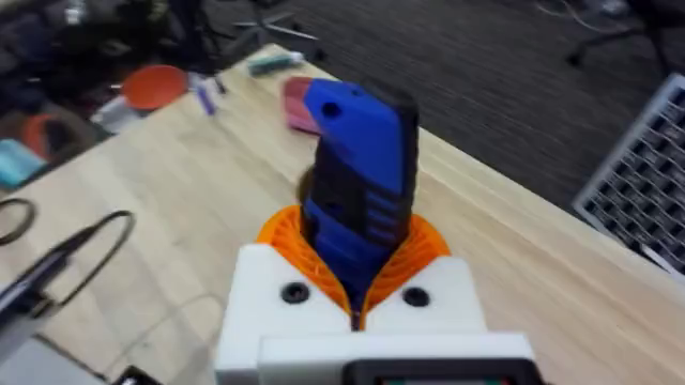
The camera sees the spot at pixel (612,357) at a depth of 19.7 inches.
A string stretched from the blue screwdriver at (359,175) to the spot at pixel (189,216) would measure 24.3 inches.
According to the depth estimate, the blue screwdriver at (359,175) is 6.2 inches from the camera.
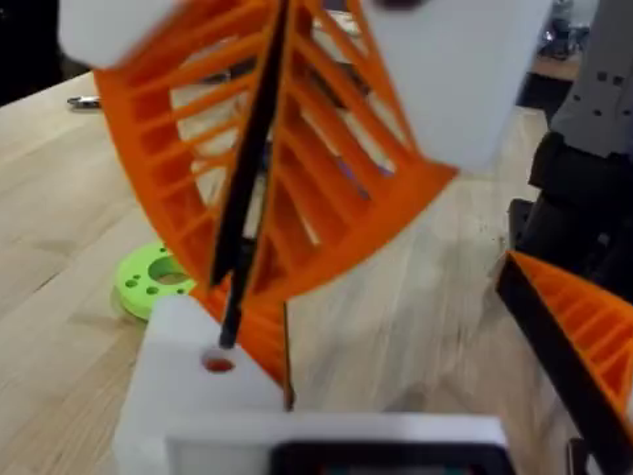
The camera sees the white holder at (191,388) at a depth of 4.7 inches.
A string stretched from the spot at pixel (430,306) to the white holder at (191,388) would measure 13.2 inches.
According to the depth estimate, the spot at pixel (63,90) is 29.1 inches from the camera.
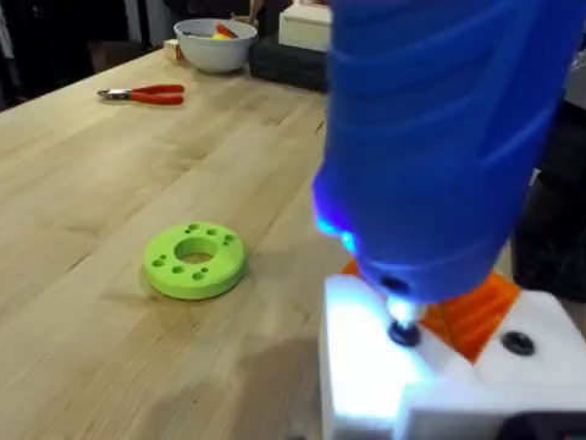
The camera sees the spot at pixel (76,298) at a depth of 14.6 inches.
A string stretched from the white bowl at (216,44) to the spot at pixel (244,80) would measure 3.2 inches.
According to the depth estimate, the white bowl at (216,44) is 31.0 inches from the camera.
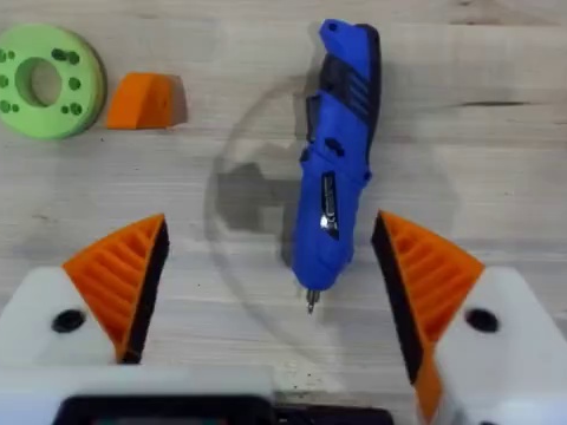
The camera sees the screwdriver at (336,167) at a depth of 12.5 inches.
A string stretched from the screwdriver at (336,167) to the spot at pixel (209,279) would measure 6.0 inches.
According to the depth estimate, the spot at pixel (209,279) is 15.0 inches from the camera.
